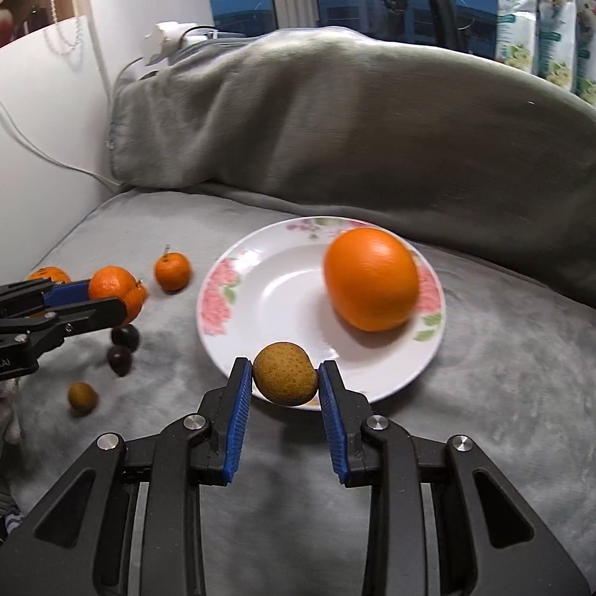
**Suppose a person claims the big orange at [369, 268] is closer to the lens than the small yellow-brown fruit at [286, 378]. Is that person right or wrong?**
Wrong

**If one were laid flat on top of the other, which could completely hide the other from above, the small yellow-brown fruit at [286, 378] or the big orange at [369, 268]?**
The big orange

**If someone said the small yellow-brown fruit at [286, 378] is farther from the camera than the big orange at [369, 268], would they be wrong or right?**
Wrong

